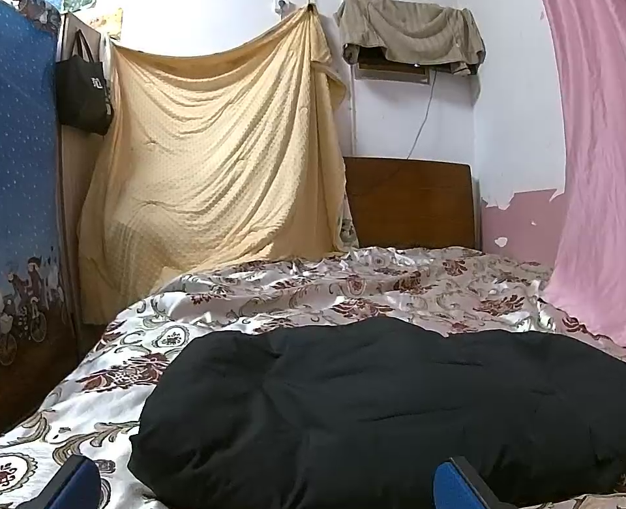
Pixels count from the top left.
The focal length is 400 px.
Operator: What's the distance from my viewpoint to the wooden headboard seen at [411, 203] (metres)? Round it. Answer in JSON.
Robot: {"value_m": 2.1}
Operator: depth of the spot at pixel [499, 339]
Report lengths in metres. Round it. Answer in JSON.
Robot: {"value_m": 0.4}
Operator: Which one is closer up, the spot at pixel [462, 410] or the yellow sheet seen at [208, 165]? Answer in JSON.
Robot: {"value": "spot at pixel [462, 410]"}
Operator: Which is the closer of the two, the spot at pixel [152, 223] or the spot at pixel [439, 455]? Answer in JSON.
Robot: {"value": "spot at pixel [439, 455]"}
Operator: Estimate the distance from the camera to the spot at pixel [102, 47]. Report lengths in metres. Round it. Answer in JSON.
Robot: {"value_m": 1.6}
Operator: In this image, which is closer: the spot at pixel [55, 389] or the spot at pixel [265, 66]? Answer in JSON.
Robot: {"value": "spot at pixel [55, 389]"}
